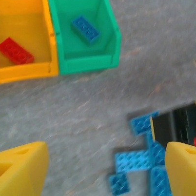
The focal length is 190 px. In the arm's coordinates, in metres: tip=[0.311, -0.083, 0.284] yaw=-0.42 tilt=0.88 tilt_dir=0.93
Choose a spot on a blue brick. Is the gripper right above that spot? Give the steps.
Blue brick: at (85, 28)
Spot straight below the gripper: (69, 157)
Error right in the picture ≈ 0.017 m
Error up in the picture ≈ 0.264 m
Picture right, in the arm's axes = (cos(yaw), sin(yaw)) = (cos(-0.42), sin(-0.42)) = (0.913, -0.408)
Picture up, in the arm's axes = (-sin(yaw), cos(yaw)) = (0.408, 0.913)
Move = error right * picture right + error up * picture up = 0.017 * (0.913, -0.408) + 0.264 * (0.408, 0.913) = (0.123, 0.234) m
Goal = tip + move = (0.311, -0.083) + (0.123, 0.234) = (0.434, 0.151) m
Length of the move = sqrt(0.123^2 + 0.234^2) = 0.264 m
Lined up (within 0.02 m)? 0.264 >= 0.02, so no
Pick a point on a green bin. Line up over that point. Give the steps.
Green bin: at (89, 64)
Spot straight below the gripper: (69, 157)
Error right in the picture ≈ 0.026 m
Error up in the picture ≈ 0.167 m
Picture right, in the arm's axes = (cos(yaw), sin(yaw)) = (cos(-0.42), sin(-0.42)) = (0.913, -0.408)
Picture up, in the arm's axes = (-sin(yaw), cos(yaw)) = (0.408, 0.913)
Move = error right * picture right + error up * picture up = 0.026 * (0.913, -0.408) + 0.167 * (0.408, 0.913) = (0.092, 0.142) m
Goal = tip + move = (0.311, -0.083) + (0.092, 0.142) = (0.403, 0.059) m
Length of the move = sqrt(0.092^2 + 0.142^2) = 0.169 m
Lined up before moving (within 0.02 m)? 0.169 >= 0.02, so no
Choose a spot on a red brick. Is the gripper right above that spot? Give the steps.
Red brick: at (15, 50)
Spot straight below the gripper: (69, 157)
Error right in the picture ≈ -0.116 m
Error up in the picture ≈ 0.189 m
Picture right, in the arm's axes = (cos(yaw), sin(yaw)) = (cos(-0.42), sin(-0.42)) = (0.913, -0.408)
Picture up, in the arm's axes = (-sin(yaw), cos(yaw)) = (0.408, 0.913)
Move = error right * picture right + error up * picture up = -0.116 * (0.913, -0.408) + 0.189 * (0.408, 0.913) = (-0.029, 0.220) m
Goal = tip + move = (0.311, -0.083) + (-0.029, 0.220) = (0.282, 0.137) m
Length of the move = sqrt((-0.029)^2 + 0.220^2) = 0.222 m
Lined up (within 0.02 m)? 0.222 >= 0.02, so no
